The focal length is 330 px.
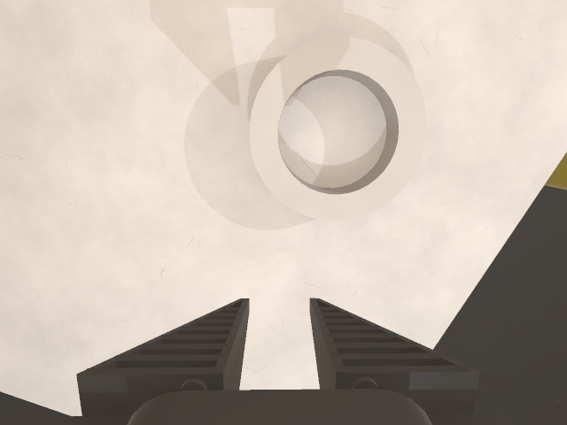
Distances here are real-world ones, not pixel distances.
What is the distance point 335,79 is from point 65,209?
21.4cm

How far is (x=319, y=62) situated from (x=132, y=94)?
0.126m

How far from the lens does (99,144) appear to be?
22.6 cm

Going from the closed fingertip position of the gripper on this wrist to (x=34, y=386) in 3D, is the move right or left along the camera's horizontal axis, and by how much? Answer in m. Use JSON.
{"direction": "left", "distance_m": 0.209}

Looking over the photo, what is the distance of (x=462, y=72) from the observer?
218 mm

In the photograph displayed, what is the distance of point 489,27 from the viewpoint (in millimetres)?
211

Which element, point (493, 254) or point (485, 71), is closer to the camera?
point (485, 71)

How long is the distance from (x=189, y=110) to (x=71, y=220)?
121mm

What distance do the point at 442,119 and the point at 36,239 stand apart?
1.006 ft

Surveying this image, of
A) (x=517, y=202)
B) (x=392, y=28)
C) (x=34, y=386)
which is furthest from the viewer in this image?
(x=34, y=386)

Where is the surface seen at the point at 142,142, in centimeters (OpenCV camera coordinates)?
(-9.8, -4.9, 22.6)

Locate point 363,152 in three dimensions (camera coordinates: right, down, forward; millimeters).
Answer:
(57, -42, 230)

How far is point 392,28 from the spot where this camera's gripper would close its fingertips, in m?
0.190

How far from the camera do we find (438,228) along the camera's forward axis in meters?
0.245

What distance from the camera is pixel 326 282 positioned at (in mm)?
255

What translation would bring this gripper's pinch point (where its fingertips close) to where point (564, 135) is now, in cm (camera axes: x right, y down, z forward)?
(20.0, -9.1, 9.8)

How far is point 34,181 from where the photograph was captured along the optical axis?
23.2 centimetres

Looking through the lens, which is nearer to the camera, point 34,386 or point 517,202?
point 517,202

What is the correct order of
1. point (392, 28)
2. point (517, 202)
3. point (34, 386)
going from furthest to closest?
point (34, 386) → point (517, 202) → point (392, 28)

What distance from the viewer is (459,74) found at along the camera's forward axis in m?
0.218

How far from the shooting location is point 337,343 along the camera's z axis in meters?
0.085

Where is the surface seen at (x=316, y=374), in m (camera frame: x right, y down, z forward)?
(0.028, 0.138, 0.276)

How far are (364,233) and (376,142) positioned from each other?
67 millimetres

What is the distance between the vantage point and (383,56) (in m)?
0.193

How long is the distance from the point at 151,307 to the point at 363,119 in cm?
21.5

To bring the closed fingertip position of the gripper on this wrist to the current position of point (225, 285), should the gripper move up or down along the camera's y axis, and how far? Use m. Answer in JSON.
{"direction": "down", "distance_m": 0.020}
